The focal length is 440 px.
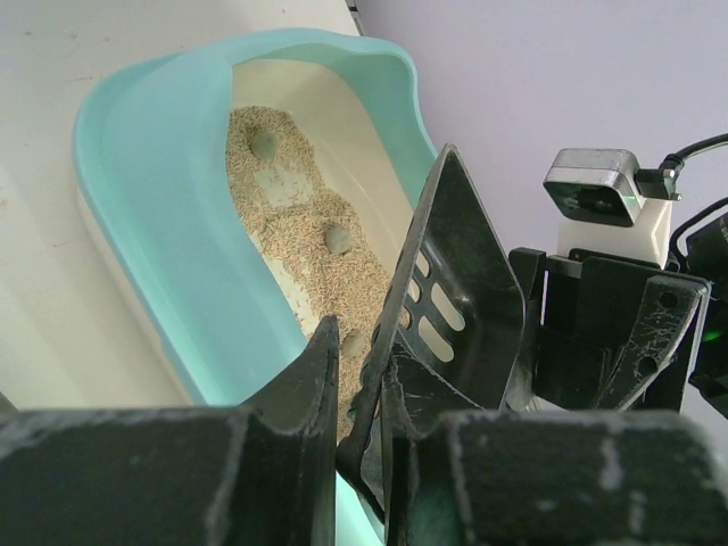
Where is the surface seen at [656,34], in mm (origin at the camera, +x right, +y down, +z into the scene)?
(378, -312, 572)

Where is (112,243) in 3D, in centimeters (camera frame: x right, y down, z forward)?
(-15.1, -1.8, 26.1)

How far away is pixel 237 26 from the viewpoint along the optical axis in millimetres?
486

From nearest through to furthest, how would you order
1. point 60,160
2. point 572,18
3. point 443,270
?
point 443,270 → point 60,160 → point 572,18

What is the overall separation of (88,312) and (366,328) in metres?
0.291

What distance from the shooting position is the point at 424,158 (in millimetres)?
457

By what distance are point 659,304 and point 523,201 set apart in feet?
1.878

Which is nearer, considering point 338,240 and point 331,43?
point 331,43

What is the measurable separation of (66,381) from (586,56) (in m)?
0.718

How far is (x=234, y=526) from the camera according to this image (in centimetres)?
4.0

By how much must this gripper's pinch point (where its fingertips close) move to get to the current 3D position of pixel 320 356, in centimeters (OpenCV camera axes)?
(-0.9, 0.1, -4.2)

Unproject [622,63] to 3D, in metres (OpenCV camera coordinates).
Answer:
(0.352, -0.290, 0.603)

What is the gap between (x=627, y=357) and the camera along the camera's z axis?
8.46 inches

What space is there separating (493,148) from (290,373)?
2.368ft

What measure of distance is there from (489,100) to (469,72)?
0.184 feet

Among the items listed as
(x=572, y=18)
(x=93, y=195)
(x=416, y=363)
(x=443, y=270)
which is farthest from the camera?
(x=572, y=18)

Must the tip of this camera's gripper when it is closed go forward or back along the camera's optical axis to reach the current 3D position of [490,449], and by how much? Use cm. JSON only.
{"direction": "back", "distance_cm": 11.7}

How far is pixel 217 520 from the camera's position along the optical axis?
35 mm

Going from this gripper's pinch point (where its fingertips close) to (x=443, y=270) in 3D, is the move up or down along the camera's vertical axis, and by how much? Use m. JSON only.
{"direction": "up", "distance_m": 0.020}

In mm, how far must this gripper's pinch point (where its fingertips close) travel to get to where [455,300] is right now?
97

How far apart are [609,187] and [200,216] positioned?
0.707ft

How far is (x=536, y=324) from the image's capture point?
0.872ft

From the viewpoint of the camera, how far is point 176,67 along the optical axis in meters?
0.252

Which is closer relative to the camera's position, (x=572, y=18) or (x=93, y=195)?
(x=93, y=195)

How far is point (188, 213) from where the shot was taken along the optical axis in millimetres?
245

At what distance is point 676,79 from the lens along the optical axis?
1.907 feet

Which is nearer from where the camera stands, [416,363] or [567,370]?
[416,363]
